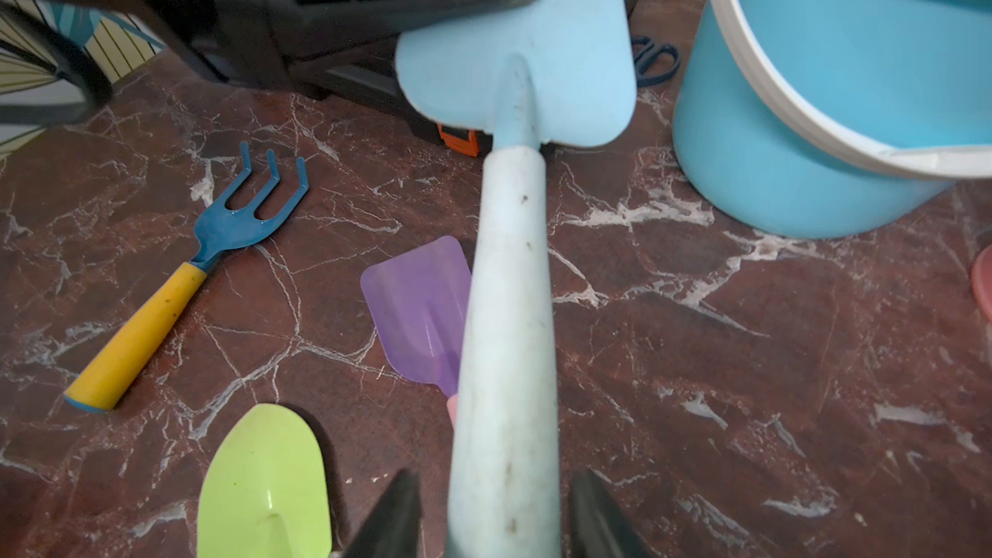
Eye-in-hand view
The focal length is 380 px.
> Work out how far the gripper fingertips are from the purple scoop.
A: 7.2 in B: 3.6 in
A
> can u tell if the blue bucket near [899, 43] is left or right of gripper
A: right B: left
A
> how far till the fingertips are even with the blue bucket
A: 13.1 in B: 4.5 in C: 7.6 in
B
> To aim straight at the blue bucket, how far up or down in the gripper's own frame should the gripper travel?
A: 3.9 in up B: 3.9 in down
A
